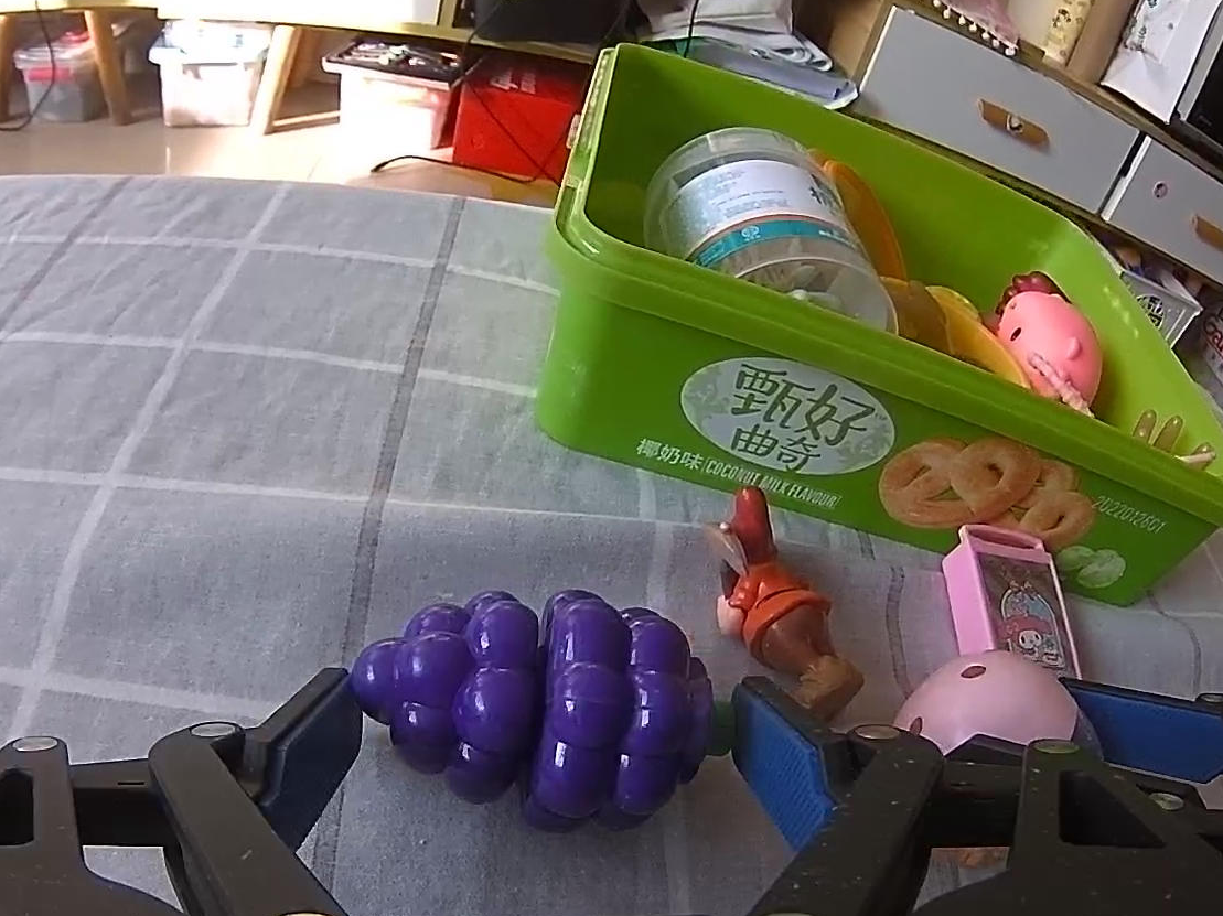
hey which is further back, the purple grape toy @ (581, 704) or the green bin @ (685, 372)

green bin

